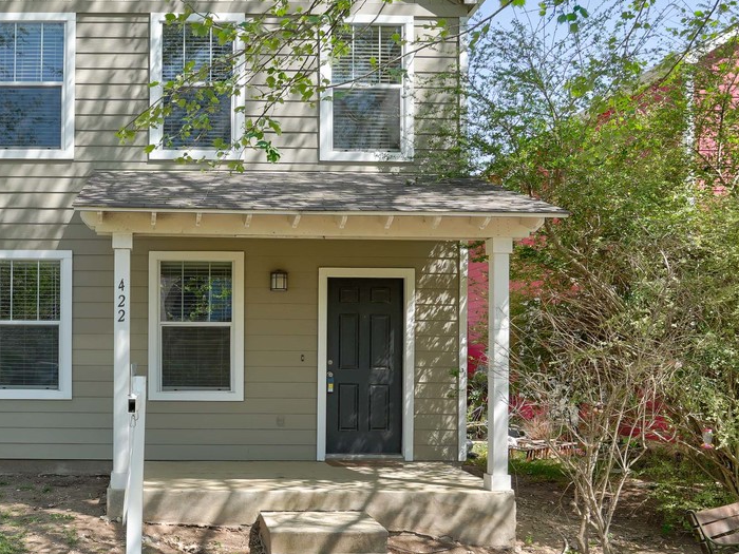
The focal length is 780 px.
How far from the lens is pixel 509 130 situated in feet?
32.5

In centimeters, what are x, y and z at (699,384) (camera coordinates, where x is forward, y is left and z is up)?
(763, -277, -98)

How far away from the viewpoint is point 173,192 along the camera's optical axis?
777 cm

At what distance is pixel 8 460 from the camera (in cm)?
881

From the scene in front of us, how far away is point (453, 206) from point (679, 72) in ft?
7.20

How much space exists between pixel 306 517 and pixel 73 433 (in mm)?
3779

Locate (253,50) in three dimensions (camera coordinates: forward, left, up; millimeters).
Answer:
(5682, 857, 1612)

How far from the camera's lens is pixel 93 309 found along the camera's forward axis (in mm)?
9150

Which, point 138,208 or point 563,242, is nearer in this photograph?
point 138,208

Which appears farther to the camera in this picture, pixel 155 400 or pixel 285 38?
pixel 155 400

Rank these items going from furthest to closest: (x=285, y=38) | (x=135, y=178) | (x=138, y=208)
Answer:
(x=135, y=178) > (x=138, y=208) > (x=285, y=38)

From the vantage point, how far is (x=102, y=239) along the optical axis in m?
9.26

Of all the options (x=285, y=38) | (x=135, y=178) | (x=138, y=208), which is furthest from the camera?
(x=135, y=178)

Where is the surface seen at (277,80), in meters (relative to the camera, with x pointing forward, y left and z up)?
(5.95, 0.72, 1.45)

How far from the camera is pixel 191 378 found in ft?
30.5

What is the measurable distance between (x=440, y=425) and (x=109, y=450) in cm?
405

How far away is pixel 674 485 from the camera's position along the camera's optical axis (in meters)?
8.28

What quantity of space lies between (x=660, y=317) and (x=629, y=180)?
8.79 ft

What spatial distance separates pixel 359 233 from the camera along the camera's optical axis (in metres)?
8.08

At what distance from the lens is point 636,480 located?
879 cm

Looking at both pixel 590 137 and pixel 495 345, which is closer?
pixel 495 345

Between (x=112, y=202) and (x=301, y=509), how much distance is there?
3.41 m

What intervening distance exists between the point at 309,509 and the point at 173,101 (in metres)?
3.88
